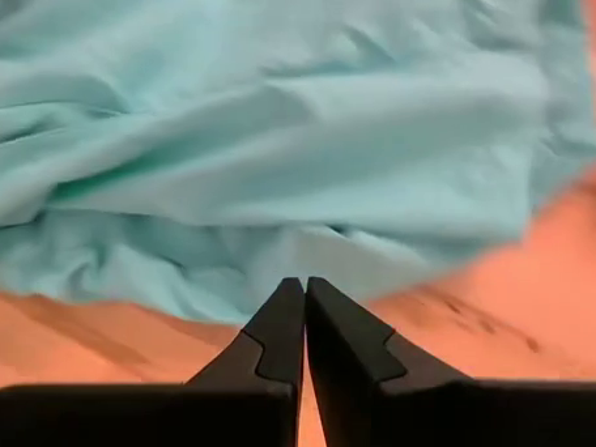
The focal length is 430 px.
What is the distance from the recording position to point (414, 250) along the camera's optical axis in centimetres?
25.8

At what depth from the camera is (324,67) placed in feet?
0.94

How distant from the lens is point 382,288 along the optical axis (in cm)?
26.3

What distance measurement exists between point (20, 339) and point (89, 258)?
0.343 ft

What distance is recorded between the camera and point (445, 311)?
10.48 inches

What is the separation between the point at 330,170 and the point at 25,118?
0.20 meters

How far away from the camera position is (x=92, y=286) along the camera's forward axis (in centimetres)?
26.7

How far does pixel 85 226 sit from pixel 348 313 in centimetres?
25.2

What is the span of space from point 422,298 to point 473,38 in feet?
0.56

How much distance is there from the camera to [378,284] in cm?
26.2

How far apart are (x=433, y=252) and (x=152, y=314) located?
7.58 inches

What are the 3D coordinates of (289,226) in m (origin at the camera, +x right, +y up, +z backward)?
(-0.006, -0.002, -0.264)

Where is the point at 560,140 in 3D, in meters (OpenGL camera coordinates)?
(0.156, 0.050, -0.264)

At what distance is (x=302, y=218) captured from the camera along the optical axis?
259 mm

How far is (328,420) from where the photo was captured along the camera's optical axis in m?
0.08

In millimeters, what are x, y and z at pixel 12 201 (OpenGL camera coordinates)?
(-175, 13, -246)

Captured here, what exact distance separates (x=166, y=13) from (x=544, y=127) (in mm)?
259

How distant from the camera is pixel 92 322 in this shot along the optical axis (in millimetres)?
299
